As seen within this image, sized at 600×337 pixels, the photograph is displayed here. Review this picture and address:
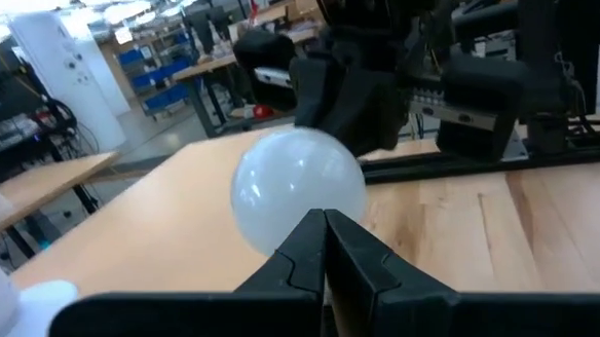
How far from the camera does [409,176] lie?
64.4 cm

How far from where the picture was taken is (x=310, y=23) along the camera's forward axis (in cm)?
234.9

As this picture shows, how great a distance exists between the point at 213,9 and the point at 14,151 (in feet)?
6.312

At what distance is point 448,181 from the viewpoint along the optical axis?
60.3cm

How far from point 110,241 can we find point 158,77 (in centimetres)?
524.0

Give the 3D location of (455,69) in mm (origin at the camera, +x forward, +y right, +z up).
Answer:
(170, 79, 51)

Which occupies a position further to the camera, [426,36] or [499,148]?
[426,36]

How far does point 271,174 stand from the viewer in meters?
0.139

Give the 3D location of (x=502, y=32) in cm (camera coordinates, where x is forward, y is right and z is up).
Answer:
(78.5, 47.9, 32.2)

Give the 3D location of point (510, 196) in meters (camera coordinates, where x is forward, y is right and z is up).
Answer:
(0.519, 0.326, -0.044)

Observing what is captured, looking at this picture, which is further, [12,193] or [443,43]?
[12,193]

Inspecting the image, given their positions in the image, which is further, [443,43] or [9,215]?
[9,215]

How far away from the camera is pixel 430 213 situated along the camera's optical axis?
54.1 centimetres

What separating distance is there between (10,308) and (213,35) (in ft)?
8.805

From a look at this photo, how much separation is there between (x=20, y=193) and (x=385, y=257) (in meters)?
1.796

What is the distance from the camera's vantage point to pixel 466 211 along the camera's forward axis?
52.1cm

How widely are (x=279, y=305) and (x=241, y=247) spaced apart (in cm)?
60.7

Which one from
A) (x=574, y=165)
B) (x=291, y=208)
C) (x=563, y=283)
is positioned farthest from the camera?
(x=574, y=165)

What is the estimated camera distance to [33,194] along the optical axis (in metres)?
1.298

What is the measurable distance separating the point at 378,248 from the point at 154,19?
6.238 m

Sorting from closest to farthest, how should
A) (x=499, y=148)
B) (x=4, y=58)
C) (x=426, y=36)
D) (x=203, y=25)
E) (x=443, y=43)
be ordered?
(x=499, y=148) → (x=426, y=36) → (x=443, y=43) → (x=4, y=58) → (x=203, y=25)

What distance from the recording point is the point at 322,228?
0.289 feet

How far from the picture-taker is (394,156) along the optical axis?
741 millimetres
